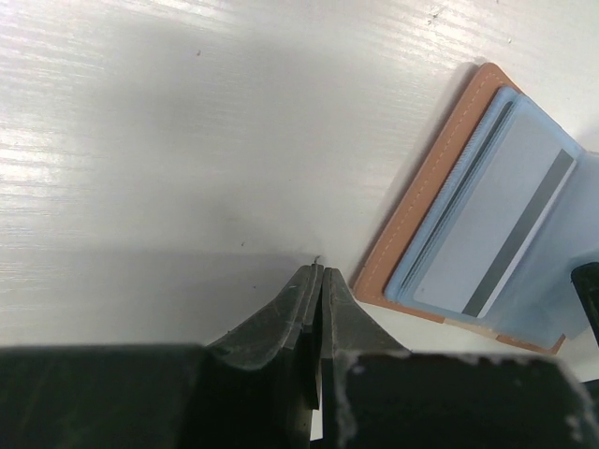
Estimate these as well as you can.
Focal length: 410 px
So how far away from us is the surface at (x=313, y=80) in this picture? (in cm) Reply in plain English. -> Roughly 13.0 centimetres from the viewpoint.
How far off is the surface at (x=64, y=36) from whoever took this picture? (in cm) Reply in plain English. -> It's about 10.7 centimetres away.
How far is the surface at (x=212, y=308) from me, looking through this camera? (in cm) Reply in plain English. -> Around 15.1 centimetres.
what depth is the surface at (x=549, y=143) at
(in cm) Reply in plain English. -> The surface at (x=549, y=143) sits about 16.2 centimetres away.
